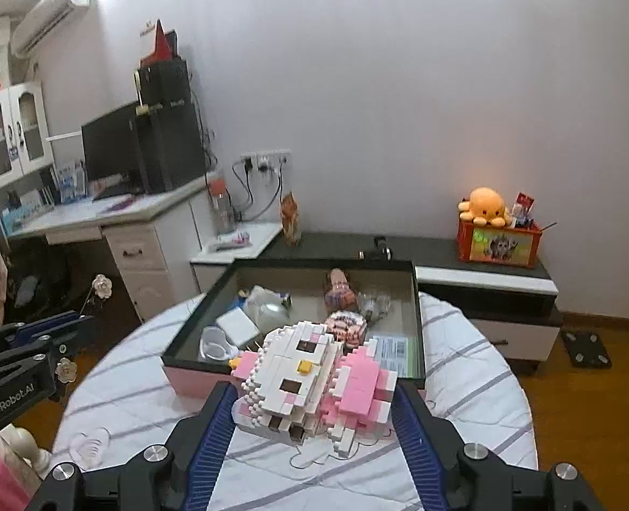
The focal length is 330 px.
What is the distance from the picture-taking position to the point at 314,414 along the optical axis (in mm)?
95

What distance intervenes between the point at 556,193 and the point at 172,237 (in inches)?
63.48

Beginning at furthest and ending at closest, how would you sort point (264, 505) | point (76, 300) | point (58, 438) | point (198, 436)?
point (76, 300)
point (58, 438)
point (264, 505)
point (198, 436)

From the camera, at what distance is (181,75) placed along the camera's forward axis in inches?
48.25

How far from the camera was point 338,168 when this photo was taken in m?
1.394

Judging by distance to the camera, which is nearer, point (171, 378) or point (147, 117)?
point (171, 378)

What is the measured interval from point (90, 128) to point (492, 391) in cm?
200.5

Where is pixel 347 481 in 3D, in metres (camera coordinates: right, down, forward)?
(0.028, 0.189, 0.233)

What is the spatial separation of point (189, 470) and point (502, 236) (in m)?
1.277

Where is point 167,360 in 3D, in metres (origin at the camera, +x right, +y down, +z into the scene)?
(-0.159, 0.109, 0.321)

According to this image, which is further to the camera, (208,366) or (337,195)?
(337,195)

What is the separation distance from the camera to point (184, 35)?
49.27 inches

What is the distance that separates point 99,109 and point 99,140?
31.8 cm

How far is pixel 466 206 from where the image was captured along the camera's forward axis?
1.172 m

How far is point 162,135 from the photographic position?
1.192 meters

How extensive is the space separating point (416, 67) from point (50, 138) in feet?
7.489

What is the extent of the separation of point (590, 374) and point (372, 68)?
1591 mm

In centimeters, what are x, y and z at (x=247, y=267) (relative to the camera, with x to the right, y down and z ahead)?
(-10.5, 1.8, 51.8)

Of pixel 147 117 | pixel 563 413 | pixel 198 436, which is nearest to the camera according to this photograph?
pixel 198 436

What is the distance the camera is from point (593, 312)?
4.186 ft

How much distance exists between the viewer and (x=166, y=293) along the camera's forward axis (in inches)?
49.56

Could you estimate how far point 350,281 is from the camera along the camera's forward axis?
1.604 ft

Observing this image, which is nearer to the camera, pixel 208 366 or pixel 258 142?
pixel 208 366
